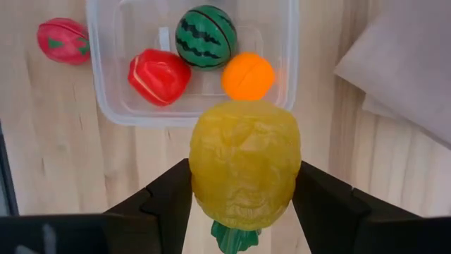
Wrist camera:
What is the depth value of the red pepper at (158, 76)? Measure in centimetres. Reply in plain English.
Seen from the camera, the red pepper at (158, 76) lies at a depth of 21.9 centimetres.
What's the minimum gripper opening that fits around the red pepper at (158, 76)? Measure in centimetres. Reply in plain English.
Side to side, the width of the red pepper at (158, 76) is about 5.7 centimetres.
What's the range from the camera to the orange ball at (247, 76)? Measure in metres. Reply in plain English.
In this image, the depth of the orange ball at (247, 76) is roughly 0.210 metres.
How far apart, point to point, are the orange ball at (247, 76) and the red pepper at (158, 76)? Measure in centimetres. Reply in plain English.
The distance separating the orange ball at (247, 76) and the red pepper at (158, 76) is roughly 8.5 centimetres.
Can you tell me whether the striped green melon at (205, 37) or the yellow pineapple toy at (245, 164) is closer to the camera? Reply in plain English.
Of the striped green melon at (205, 37) and the yellow pineapple toy at (245, 164), the camera is closer to the yellow pineapple toy.
